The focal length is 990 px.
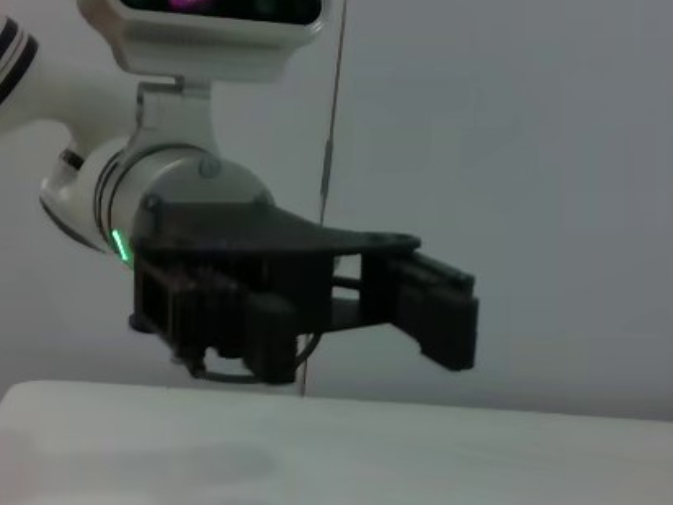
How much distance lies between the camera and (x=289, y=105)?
757mm

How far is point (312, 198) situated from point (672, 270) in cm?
31.1

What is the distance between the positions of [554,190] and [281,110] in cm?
22.9

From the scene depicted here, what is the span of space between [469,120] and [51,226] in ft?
1.086

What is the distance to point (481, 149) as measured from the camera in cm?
78.6

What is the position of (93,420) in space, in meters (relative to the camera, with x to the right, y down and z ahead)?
(-0.168, 0.117, 0.688)

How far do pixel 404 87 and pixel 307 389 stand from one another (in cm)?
25.6

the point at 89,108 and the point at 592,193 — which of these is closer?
the point at 89,108

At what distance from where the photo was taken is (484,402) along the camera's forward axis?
836mm

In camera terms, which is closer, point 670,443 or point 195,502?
point 195,502

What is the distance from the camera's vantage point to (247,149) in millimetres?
763

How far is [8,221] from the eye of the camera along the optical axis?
0.760 metres

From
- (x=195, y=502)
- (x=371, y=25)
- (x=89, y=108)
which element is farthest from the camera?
(x=371, y=25)

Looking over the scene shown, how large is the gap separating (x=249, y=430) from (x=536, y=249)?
0.928 feet

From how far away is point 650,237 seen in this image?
82.2 centimetres

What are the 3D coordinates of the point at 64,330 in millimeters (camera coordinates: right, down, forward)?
(-214, 62, 786)

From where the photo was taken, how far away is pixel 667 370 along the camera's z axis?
848 millimetres

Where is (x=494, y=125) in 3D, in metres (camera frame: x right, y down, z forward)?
(0.124, -0.100, 0.782)

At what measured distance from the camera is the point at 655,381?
33.42 inches

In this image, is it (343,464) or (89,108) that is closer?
(89,108)

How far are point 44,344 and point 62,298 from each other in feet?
0.134

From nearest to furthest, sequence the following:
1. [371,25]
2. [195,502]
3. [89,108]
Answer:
[89,108] → [195,502] → [371,25]

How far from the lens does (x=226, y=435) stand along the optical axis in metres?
0.691
